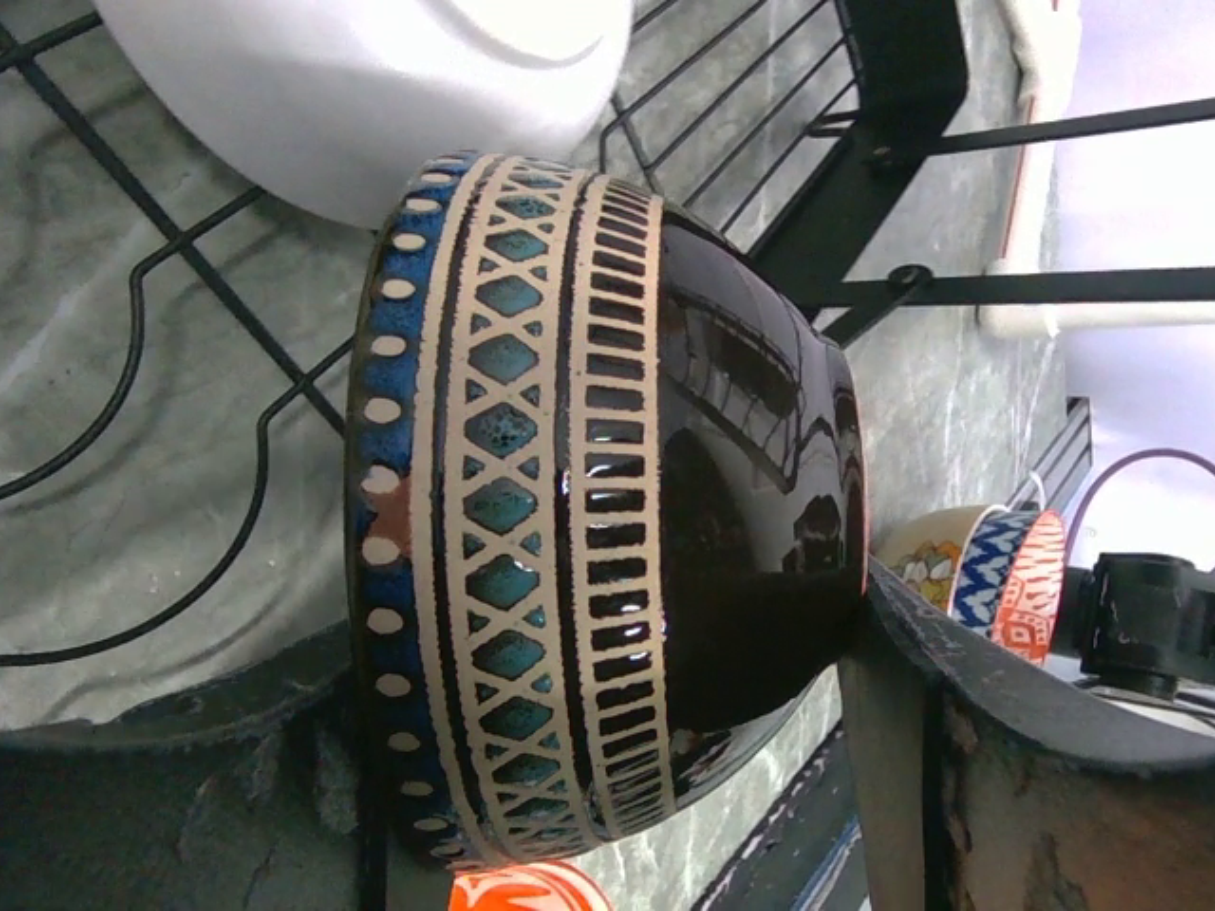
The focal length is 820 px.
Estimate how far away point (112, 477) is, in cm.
17.0
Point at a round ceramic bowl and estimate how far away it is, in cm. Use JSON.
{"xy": [604, 469], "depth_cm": 8.8}
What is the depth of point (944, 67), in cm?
33.1
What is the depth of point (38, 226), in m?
0.157
